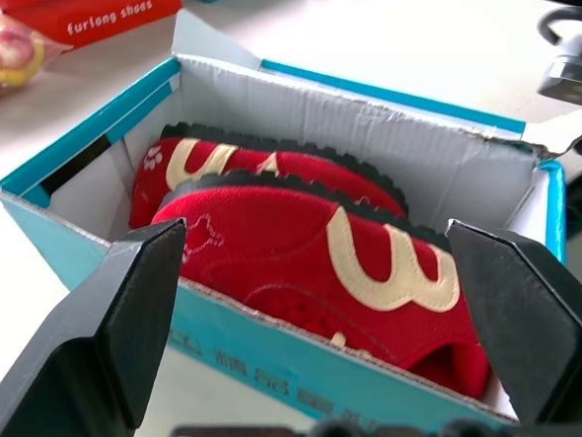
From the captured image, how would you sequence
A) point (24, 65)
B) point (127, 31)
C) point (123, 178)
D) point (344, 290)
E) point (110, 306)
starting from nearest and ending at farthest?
1. point (110, 306)
2. point (344, 290)
3. point (123, 178)
4. point (24, 65)
5. point (127, 31)

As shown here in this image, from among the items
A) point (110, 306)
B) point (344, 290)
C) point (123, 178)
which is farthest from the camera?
point (123, 178)

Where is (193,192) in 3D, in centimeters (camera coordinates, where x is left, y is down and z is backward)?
(4.4, -1.1, -17.5)

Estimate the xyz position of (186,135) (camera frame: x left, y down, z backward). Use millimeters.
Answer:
(62, -49, -229)

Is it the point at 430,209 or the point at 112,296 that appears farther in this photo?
the point at 430,209

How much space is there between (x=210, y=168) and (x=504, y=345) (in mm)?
163

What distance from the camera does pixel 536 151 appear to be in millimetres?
180

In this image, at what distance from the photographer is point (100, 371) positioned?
0.061 metres

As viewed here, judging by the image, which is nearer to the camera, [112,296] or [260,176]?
[112,296]

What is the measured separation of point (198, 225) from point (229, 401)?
0.262ft

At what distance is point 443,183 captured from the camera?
0.680 ft

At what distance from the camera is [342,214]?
0.547 ft

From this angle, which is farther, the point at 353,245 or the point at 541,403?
the point at 353,245

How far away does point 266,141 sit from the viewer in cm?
22.2

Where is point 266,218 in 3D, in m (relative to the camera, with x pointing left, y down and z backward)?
(0.011, 0.000, -0.167)

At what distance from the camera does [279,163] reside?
0.202 m

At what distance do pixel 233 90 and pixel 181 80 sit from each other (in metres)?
0.036

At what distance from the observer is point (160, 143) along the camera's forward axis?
22.3 cm

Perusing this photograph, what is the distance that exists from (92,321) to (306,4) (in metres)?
0.542

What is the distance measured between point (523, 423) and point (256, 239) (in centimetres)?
11.3

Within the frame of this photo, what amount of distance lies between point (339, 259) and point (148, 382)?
0.331 feet

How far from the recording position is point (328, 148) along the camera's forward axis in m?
0.217

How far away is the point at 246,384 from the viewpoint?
178 millimetres
